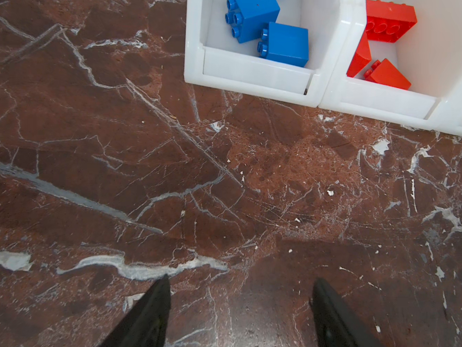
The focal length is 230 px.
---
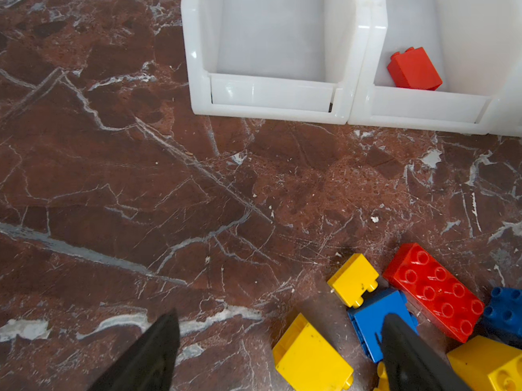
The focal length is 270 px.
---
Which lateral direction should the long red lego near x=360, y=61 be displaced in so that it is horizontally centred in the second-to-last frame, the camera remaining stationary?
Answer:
left
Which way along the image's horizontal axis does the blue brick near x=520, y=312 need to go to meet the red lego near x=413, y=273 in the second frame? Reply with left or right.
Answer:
left
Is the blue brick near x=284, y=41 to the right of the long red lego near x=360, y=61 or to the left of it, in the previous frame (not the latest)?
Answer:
left
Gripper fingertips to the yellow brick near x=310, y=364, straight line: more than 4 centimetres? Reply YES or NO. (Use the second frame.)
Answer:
YES
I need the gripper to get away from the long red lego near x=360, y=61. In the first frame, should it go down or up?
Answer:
down
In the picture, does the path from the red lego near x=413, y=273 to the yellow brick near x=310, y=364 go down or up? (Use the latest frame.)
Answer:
down
